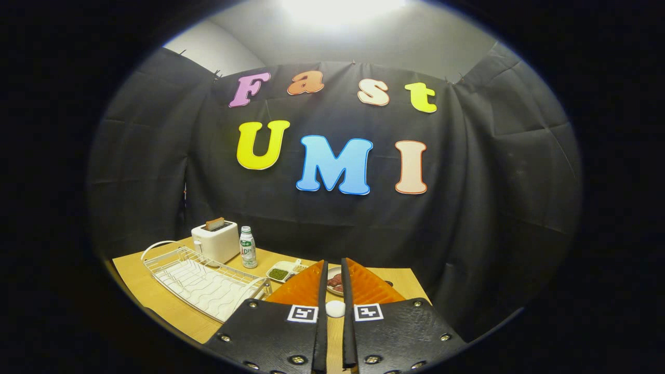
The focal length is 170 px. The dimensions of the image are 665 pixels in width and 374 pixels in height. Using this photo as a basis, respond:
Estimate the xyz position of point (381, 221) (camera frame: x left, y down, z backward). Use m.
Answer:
(-0.210, 0.148, -0.783)

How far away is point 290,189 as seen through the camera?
0.793 m

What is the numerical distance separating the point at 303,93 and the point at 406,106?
22.15 inches

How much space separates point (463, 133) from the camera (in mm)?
659

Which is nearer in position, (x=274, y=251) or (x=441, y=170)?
(x=441, y=170)

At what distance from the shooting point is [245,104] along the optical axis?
77.2 cm

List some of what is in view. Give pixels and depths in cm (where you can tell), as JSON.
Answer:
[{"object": "spoon", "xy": [335, 309]}, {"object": "plate", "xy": [335, 282]}, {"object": "small bottle", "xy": [248, 248], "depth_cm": 54.2}, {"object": "white toaster", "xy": [215, 241], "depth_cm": 48.0}, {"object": "white wire dish rack", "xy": [207, 285]}, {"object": "wooden table", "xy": [155, 291]}]

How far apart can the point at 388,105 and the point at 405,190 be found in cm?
51.7

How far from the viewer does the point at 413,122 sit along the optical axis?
0.747m

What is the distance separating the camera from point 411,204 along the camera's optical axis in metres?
0.771

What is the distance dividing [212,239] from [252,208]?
35.4 centimetres

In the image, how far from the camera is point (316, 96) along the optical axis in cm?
76.3

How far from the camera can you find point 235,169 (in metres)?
0.792

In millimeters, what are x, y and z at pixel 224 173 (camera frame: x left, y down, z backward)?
(630, -132, -793)

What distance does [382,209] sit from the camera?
780mm

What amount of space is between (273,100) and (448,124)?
3.216ft

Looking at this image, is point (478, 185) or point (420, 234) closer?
point (478, 185)
